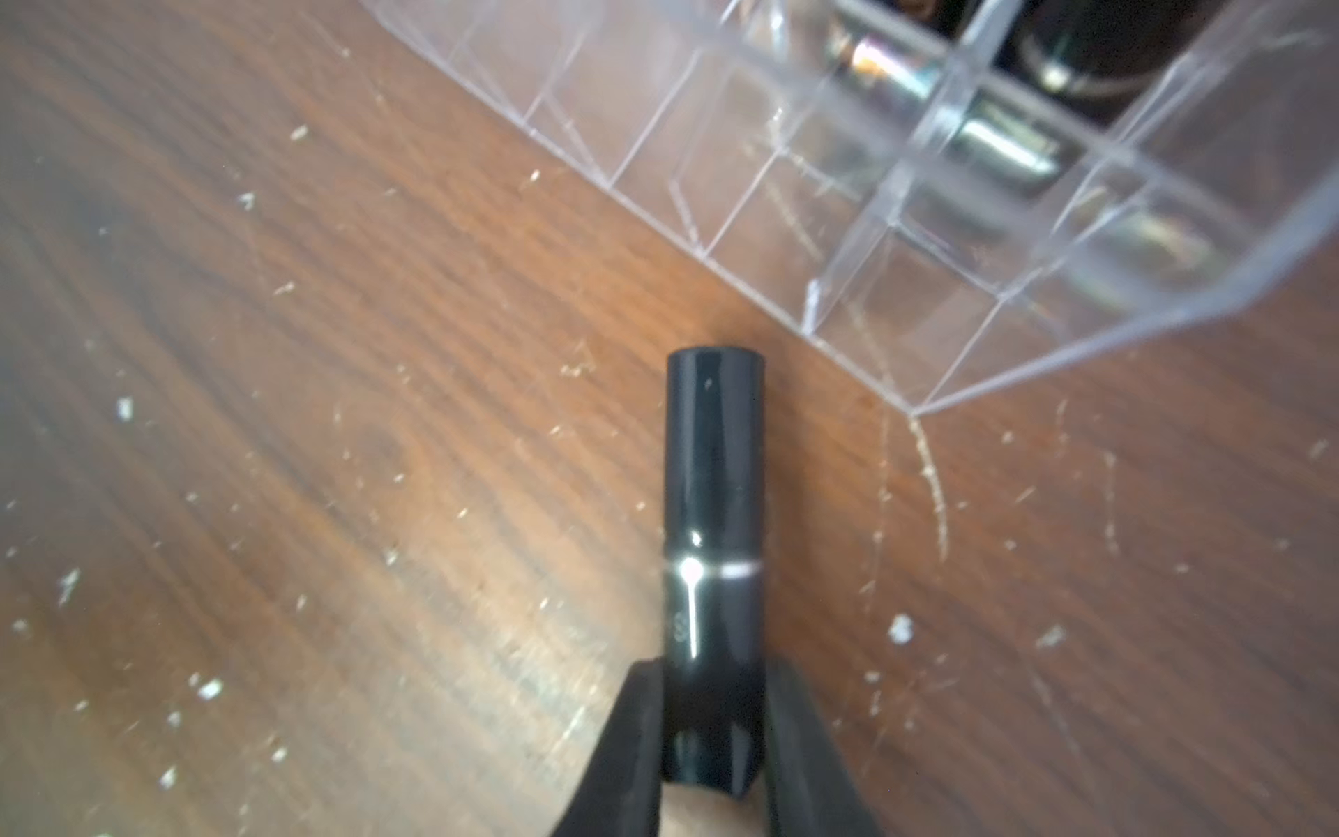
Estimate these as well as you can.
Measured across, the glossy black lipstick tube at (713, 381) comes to 19 millimetres.
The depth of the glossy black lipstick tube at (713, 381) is 95 millimetres.
